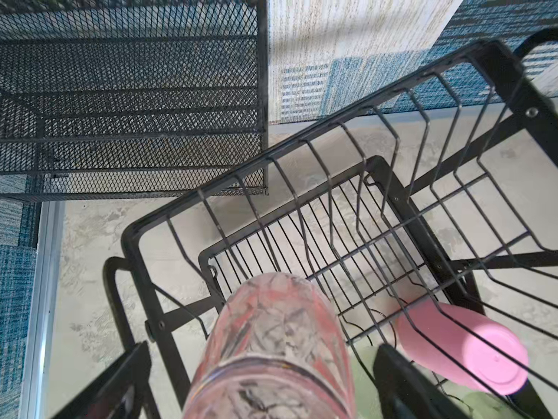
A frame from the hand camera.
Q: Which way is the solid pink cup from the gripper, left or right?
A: Right.
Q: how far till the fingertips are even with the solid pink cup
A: Around 7.9 cm.
